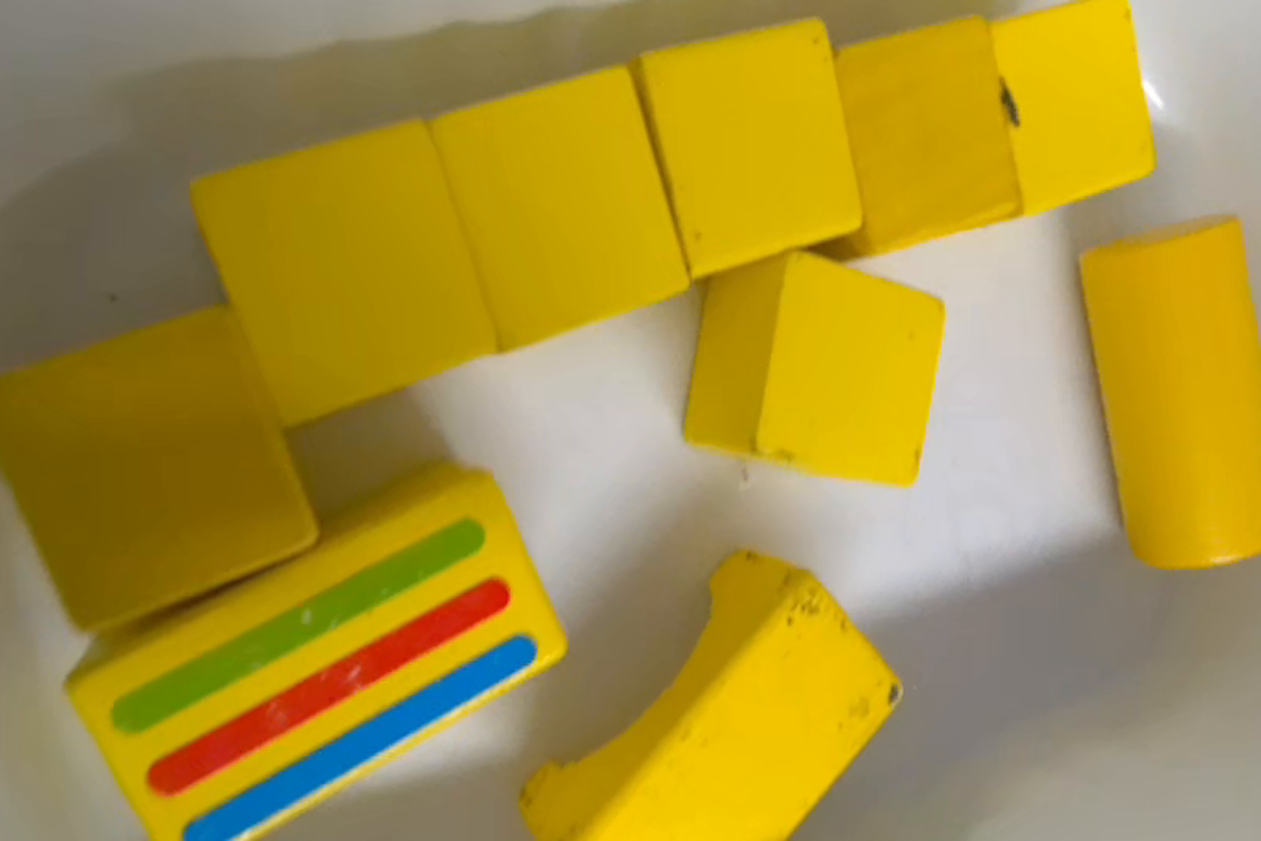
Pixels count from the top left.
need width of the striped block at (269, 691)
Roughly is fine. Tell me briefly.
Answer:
The striped block at (269, 691) has a width of 3 cm.
